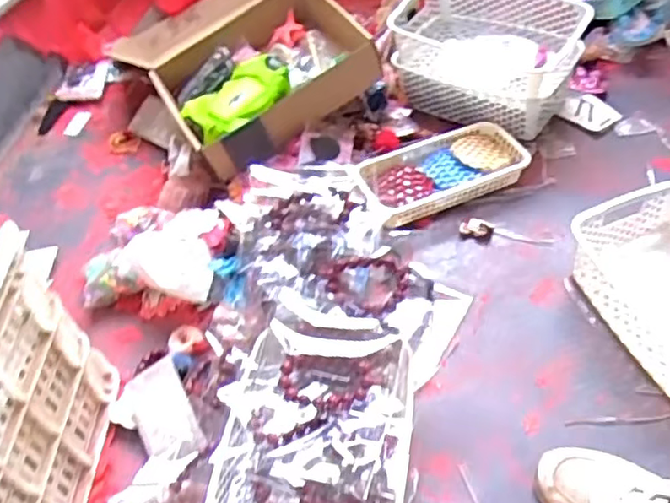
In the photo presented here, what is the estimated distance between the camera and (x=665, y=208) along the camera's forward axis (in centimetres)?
87.3

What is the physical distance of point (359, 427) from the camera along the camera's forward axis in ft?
2.117

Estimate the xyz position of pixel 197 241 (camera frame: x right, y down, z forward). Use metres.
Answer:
(-0.199, -0.014, 0.900)

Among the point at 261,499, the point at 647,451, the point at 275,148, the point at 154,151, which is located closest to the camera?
the point at 261,499

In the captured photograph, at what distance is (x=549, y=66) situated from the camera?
42.22 inches

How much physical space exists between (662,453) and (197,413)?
545 mm

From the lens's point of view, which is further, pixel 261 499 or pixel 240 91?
pixel 240 91

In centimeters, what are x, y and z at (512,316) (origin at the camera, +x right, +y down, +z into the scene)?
(24.5, 8.9, 85.3)

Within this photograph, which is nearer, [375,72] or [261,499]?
[261,499]

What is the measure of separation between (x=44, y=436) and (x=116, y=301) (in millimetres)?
291

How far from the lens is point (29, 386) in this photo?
635 mm

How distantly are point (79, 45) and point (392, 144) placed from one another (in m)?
0.752

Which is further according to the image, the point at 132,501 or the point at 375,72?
the point at 375,72

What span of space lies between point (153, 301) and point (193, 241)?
10.5 cm

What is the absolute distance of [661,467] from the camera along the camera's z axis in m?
0.698

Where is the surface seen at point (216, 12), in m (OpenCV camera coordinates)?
(-0.263, -0.531, 1.374)

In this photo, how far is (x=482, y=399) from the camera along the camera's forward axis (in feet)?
2.552

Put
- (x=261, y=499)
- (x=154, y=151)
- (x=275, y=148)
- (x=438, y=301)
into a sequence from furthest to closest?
(x=154, y=151) → (x=275, y=148) → (x=438, y=301) → (x=261, y=499)

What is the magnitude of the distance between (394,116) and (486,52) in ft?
0.649

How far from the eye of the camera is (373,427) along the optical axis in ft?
2.118

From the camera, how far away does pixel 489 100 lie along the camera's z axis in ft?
3.330

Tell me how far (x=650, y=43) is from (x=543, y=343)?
27.77 inches

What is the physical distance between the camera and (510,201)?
996mm
